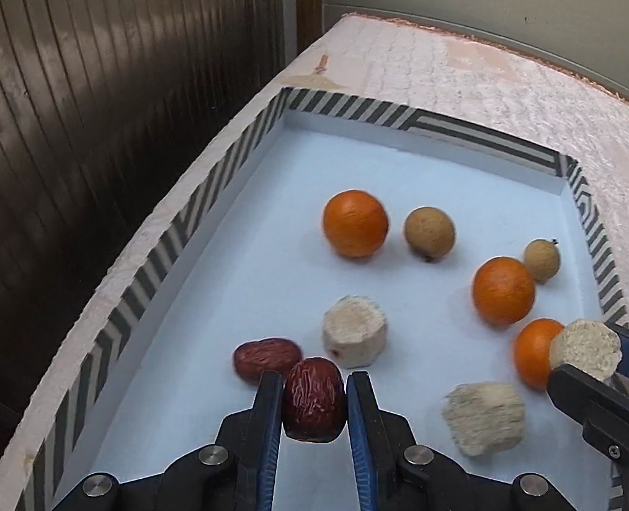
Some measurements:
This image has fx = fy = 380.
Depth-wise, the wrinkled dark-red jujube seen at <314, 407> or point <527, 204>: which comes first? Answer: wrinkled dark-red jujube seen at <314, 407>
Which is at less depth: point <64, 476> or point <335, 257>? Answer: point <64, 476>
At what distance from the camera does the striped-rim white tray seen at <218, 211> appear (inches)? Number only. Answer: 8.2
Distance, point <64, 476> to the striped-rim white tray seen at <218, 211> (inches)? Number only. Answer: 6.1
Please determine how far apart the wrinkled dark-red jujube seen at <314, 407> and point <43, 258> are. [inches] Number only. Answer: 12.0
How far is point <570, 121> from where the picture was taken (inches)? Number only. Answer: 13.9
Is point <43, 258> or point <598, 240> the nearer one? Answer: point <598, 240>
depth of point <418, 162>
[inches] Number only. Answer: 10.2
